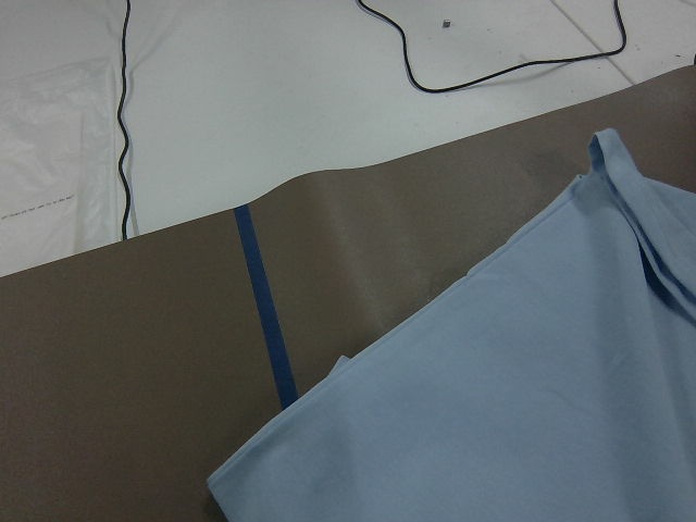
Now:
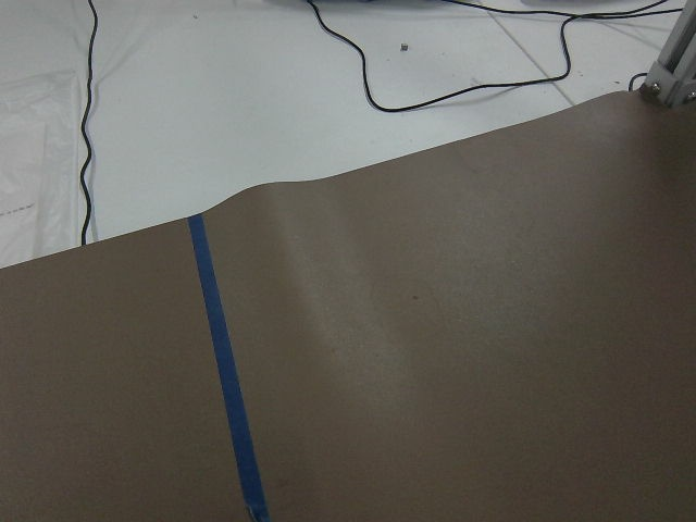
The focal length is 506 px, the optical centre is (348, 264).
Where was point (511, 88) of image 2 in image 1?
[562, 64]
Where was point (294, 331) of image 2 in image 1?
[349, 328]
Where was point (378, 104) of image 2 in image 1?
[421, 85]
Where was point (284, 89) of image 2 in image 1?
[322, 72]
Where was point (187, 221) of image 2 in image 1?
[233, 212]
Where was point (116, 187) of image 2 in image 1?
[155, 177]
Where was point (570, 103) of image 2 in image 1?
[629, 81]
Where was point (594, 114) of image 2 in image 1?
[664, 91]
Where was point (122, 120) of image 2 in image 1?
[158, 107]
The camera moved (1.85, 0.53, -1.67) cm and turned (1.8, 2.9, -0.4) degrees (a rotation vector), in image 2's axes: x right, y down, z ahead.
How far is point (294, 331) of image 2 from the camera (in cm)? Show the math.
Match in image 1: (349, 328)
Lens distortion: small
Without the rotation = (349, 328) rotated by (-1.8, -2.9, 0.4) degrees = (323, 344)
Disparity in x = 323 - 294 = 29 px
Pixels from centre = 323 - 348 = -25 px
Depth = (focal length * move right - pixels from centre * move ahead) / disparity = (506 * 1.85 - (-25) * (-1.67)) / 29 = (936.1 - 41.75) / 29 = 894.35 / 29 = 30.8 cm
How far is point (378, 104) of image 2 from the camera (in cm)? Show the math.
Match in image 1: (421, 85)
Lens distortion: small
Without the rotation = (421, 85) rotated by (-1.8, -2.9, 0.4) degrees = (396, 104)
Disparity in x = 396 - 378 = 18 px
Pixels from centre = 396 - 348 = 48 px
Depth = (focal length * move right - pixels from centre * move ahead) / disparity = (506 * 1.85 - 48 * (-1.67)) / 18 = (936.1 - (-80.16)) / 18 = 1016.26 / 18 = 56.5 cm
